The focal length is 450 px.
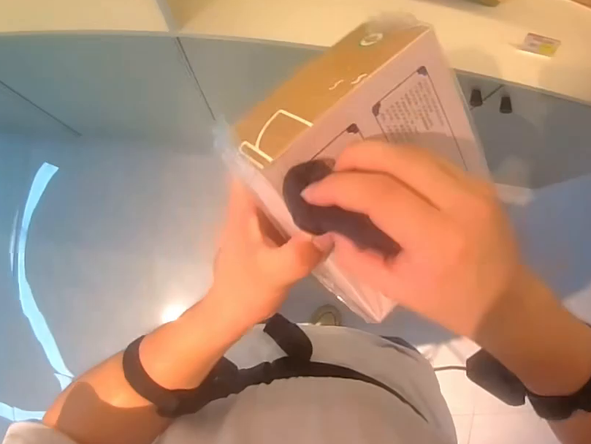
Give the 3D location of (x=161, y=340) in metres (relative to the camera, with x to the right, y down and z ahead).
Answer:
(-0.110, 0.095, 0.346)

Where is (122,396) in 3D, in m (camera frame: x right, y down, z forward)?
(-0.150, 0.147, 0.342)

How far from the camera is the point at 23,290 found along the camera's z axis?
6.469 ft

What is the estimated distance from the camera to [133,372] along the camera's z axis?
348 mm

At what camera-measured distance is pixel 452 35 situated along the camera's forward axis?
25.63 inches

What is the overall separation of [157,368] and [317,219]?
0.198m

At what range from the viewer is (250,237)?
0.313 m

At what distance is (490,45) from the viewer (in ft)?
2.118

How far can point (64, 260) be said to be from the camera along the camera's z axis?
5.507 feet

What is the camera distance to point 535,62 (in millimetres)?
647

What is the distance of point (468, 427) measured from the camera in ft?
4.843

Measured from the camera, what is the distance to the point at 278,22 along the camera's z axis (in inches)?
26.53

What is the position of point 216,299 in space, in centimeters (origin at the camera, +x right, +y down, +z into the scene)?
(-5.9, 5.6, 32.5)
